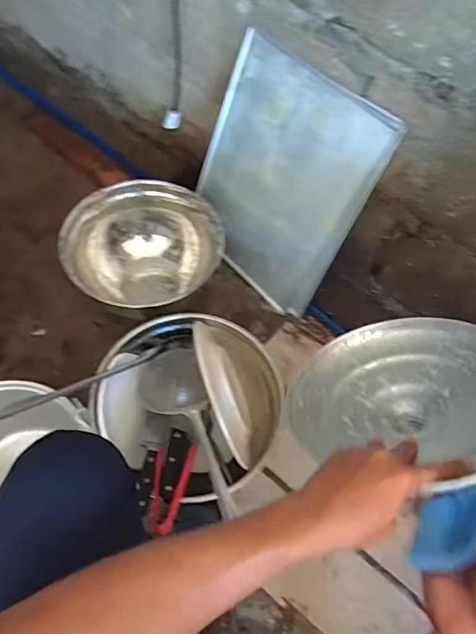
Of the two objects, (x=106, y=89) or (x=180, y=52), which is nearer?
(x=180, y=52)

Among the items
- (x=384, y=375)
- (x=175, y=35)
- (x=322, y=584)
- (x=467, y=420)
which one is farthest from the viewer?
(x=175, y=35)

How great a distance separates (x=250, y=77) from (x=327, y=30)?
0.561ft

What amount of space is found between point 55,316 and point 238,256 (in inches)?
16.36

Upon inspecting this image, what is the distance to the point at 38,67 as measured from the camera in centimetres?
139.2

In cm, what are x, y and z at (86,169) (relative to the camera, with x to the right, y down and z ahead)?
(-38.2, -37.2, 118.3)

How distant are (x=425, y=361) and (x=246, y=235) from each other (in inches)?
20.54

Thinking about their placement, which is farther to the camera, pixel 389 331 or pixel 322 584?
pixel 322 584

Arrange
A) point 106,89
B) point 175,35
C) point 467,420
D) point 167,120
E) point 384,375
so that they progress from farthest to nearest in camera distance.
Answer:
point 106,89, point 167,120, point 175,35, point 384,375, point 467,420

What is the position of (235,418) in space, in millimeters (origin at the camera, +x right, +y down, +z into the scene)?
(-3, 153, 710)

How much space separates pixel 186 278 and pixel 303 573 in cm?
59.7

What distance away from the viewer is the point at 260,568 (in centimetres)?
35.4

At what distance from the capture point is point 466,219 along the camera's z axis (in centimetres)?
77.2

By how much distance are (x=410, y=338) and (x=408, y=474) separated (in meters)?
0.252

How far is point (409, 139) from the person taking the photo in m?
0.747

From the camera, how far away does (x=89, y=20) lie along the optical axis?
1087 millimetres

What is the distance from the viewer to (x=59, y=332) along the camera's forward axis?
3.255ft

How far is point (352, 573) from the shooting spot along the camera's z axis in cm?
79.6

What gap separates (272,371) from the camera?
830 millimetres

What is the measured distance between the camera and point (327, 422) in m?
0.558

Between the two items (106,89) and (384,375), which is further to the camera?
(106,89)

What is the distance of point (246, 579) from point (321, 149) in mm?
697

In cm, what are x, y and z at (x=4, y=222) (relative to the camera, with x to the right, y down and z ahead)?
(-56.1, -22.8, 112.9)
